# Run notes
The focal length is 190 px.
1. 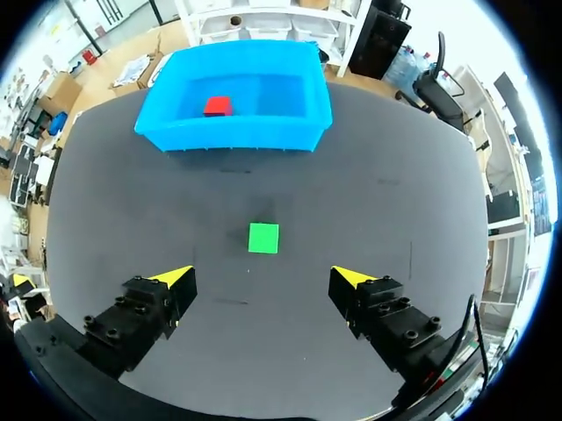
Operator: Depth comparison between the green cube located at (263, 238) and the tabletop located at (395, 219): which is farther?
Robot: the tabletop
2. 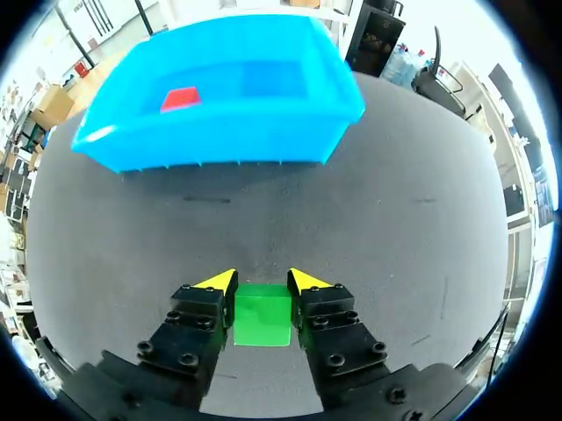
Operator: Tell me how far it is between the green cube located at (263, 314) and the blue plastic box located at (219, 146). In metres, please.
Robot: 0.109 meters
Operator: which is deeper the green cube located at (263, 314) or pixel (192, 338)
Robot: the green cube located at (263, 314)
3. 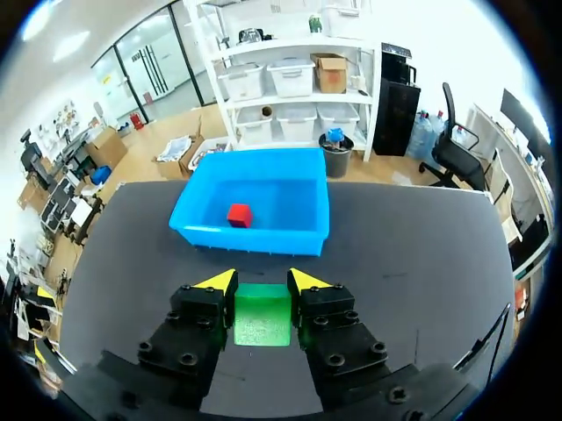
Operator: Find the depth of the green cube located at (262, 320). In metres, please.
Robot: 0.086 meters
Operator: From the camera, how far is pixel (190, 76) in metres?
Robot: 2.515 meters
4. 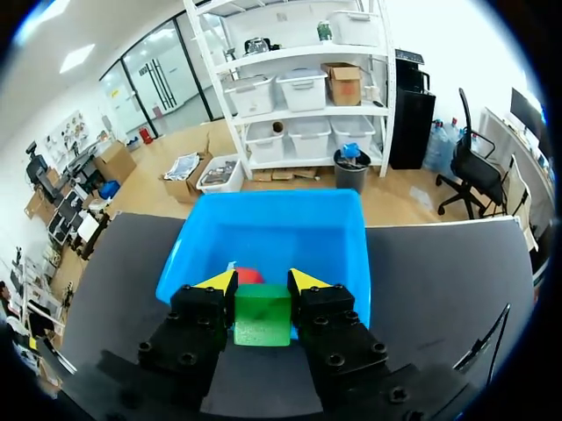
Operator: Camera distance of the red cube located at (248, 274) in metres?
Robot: 0.207 meters
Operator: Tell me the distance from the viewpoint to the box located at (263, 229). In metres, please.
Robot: 0.284 meters
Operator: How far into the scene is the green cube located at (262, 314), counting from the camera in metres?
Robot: 0.087 meters
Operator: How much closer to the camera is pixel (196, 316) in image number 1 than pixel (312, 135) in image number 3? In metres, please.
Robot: 1.146 meters
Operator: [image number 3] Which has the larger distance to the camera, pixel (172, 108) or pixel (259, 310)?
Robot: pixel (172, 108)
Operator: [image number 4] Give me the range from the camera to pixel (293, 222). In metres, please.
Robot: 0.267 meters
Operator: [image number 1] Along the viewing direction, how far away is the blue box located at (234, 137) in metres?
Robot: 0.201 meters
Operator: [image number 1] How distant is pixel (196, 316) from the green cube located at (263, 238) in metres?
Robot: 0.138 meters
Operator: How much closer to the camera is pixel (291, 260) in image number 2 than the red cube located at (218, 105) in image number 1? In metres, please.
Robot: 0.076 meters
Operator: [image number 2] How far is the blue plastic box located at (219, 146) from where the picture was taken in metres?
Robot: 0.121 meters
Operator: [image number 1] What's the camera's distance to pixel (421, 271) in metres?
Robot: 0.198 meters
